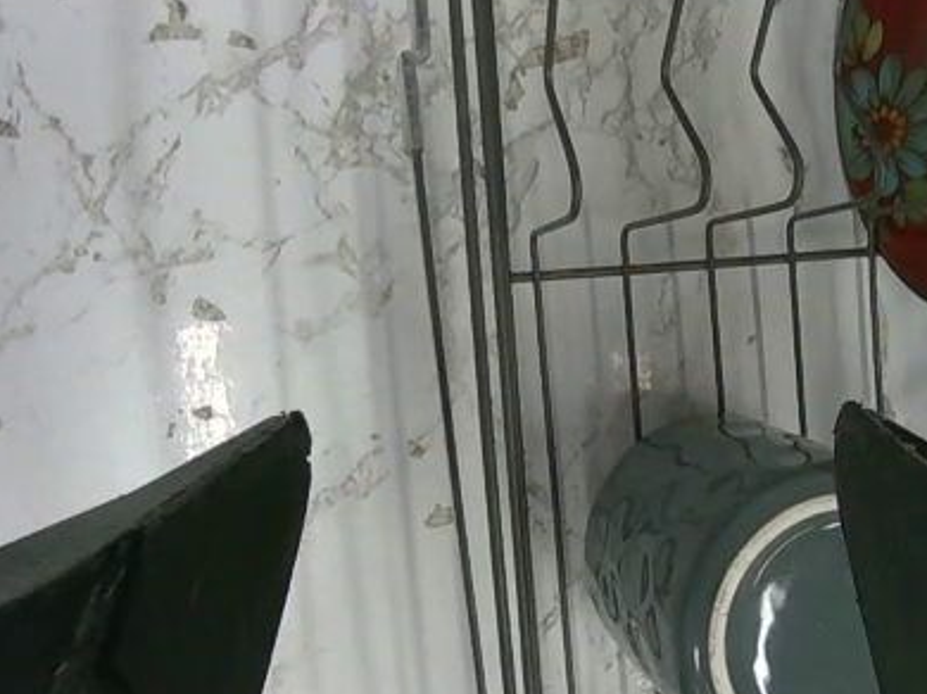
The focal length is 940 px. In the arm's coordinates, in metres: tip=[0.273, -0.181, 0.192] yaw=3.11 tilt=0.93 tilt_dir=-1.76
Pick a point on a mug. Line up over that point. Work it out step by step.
Mug: at (757, 602)
Going straight down, the gripper lands at: (467, 391)
Offset right in the image ≈ 0.061 m
Offset up in the image ≈ -0.048 m
Image right, in the arm's axes = (cos(yaw), sin(yaw)) = (cos(3.11), sin(3.11)) = (-1.000, 0.032)
Image up, in the arm's axes = (-sin(yaw), cos(yaw)) = (-0.032, -1.000)
Move = offset right × image right + offset up × image up = 0.061 × (-1.000, 0.032) + (-0.048) × (-0.032, -1.000) = (-0.059, 0.050) m
Goal = tip + move = (0.273, -0.181) + (-0.059, 0.050) = (0.214, -0.131) m
Distance to move = √((-0.059)² + 0.050²) = 0.077 m
Lined up before the move (within 0.02 m)? 0.077 ≥ 0.02, so no
